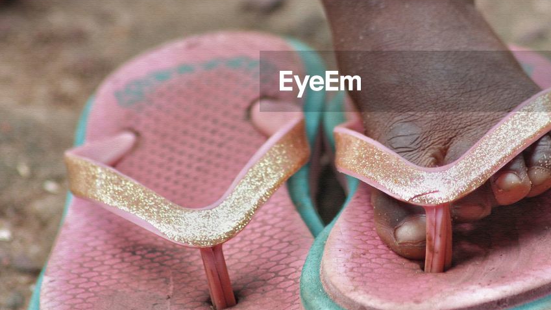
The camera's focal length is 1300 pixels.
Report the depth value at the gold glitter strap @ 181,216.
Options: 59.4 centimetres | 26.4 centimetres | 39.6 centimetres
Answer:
26.4 centimetres
